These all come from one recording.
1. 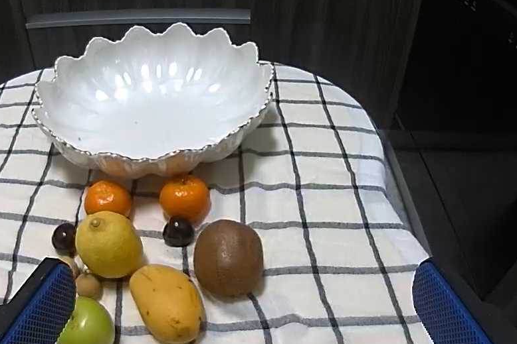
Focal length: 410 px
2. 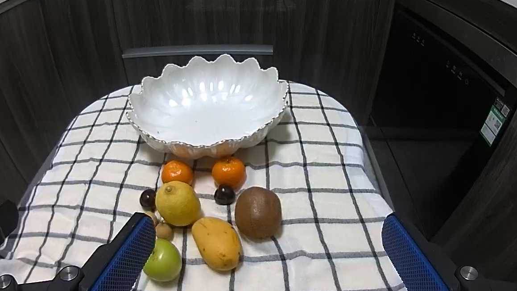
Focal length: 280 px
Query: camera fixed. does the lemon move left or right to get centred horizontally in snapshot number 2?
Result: right
